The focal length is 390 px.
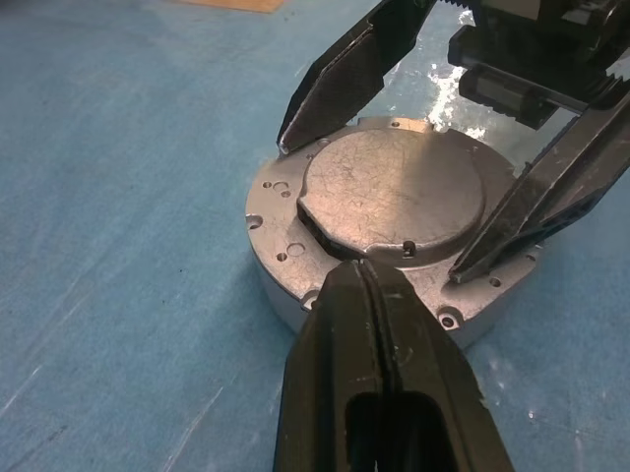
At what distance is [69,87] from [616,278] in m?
0.300

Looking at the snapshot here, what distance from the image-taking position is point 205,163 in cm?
19.1

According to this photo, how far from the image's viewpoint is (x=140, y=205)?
0.174 meters

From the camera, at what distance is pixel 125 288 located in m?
0.146

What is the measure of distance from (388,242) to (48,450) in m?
0.115

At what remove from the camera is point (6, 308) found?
14.1cm

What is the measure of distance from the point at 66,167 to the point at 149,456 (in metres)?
0.148

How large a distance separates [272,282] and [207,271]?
0.048m

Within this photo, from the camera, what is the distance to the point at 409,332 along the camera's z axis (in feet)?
0.217

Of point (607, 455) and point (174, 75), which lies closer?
point (607, 455)

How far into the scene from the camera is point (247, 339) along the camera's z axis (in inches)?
5.21

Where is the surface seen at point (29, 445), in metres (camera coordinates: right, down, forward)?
(-0.083, 0.060, 0.112)

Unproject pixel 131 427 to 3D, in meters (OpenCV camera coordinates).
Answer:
(-0.055, 0.056, 0.115)

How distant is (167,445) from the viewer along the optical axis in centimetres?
11.2

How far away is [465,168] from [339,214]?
0.145 feet

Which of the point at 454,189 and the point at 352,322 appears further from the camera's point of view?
the point at 454,189

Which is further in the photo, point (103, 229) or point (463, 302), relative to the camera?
point (103, 229)

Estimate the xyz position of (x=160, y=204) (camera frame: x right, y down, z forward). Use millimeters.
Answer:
(-69, -16, 174)

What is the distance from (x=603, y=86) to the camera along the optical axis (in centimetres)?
10.8

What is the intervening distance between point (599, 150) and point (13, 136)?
0.859 feet

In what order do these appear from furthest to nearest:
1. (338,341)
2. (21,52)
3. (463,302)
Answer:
(21,52)
(463,302)
(338,341)

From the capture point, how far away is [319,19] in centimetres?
29.0

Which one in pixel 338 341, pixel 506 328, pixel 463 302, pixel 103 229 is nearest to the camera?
pixel 338 341
